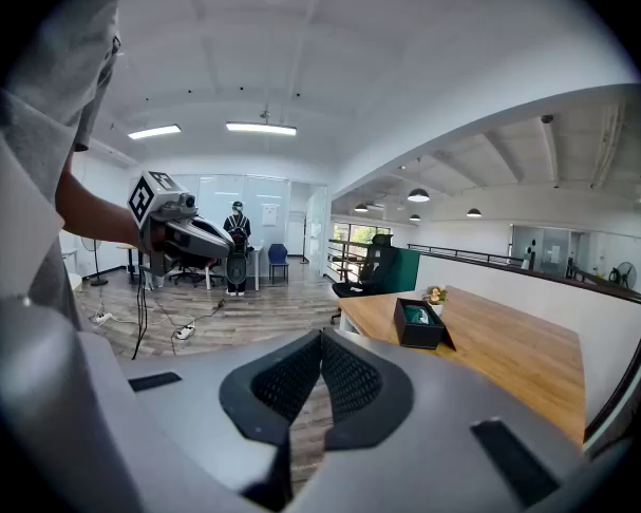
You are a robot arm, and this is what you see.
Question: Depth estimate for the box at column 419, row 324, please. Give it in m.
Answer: 0.42 m

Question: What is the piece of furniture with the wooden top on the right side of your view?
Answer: It is a table with a light brown wooden top.

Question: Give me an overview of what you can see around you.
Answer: You are in a bright, white-walled indoor space with a wood-look floor and long ceiling lights. A wooden table holding an open black box and a small flower pot is on the right, while someone's arm with a white device is on the left. In the background there are chairs, glass partitions and a figure in dark clothing.

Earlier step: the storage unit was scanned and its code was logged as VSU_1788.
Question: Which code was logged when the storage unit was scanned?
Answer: The logged code was VSU_1788.

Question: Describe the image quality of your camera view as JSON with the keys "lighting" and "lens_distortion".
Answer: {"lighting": "bright indoor light", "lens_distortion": "strong wide-angle curvature with dark corners"}

